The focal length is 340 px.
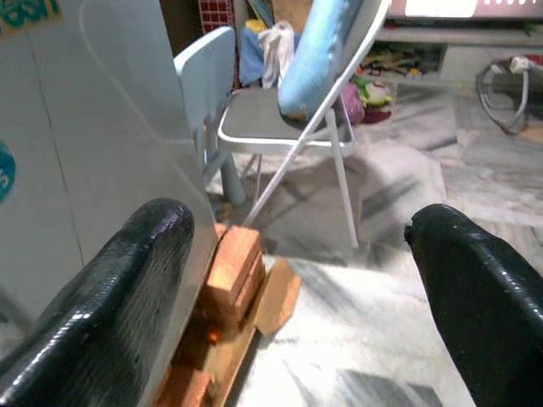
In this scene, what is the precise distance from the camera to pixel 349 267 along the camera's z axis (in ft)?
3.49

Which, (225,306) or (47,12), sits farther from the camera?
(225,306)

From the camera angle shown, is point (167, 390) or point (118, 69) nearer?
point (118, 69)

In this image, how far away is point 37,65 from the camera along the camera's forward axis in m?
0.35

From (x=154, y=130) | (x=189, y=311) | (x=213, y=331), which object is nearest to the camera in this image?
(x=154, y=130)

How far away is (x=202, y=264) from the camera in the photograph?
2.606 ft

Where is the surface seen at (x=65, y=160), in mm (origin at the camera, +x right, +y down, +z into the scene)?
(-234, -45, 388)

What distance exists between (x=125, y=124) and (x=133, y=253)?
47.8 cm

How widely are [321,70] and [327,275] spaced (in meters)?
0.58

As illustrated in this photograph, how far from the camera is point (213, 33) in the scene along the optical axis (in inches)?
35.25

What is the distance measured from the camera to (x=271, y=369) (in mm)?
845

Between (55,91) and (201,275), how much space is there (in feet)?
1.69

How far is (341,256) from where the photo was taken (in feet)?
3.61

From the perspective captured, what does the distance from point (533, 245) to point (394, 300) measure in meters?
0.52

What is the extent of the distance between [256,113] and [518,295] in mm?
1004

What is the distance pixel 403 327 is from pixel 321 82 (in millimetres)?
674

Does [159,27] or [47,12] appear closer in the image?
[47,12]

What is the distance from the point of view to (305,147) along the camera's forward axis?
91.1 cm

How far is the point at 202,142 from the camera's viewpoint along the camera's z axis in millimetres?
945

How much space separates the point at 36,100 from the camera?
0.35m

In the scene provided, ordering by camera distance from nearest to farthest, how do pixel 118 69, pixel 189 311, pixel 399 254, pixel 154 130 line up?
pixel 118 69 < pixel 154 130 < pixel 189 311 < pixel 399 254

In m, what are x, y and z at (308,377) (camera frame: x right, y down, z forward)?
(0.089, 0.429, 0.827)

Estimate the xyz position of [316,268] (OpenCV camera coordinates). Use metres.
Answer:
(0.138, 0.211, 1.067)
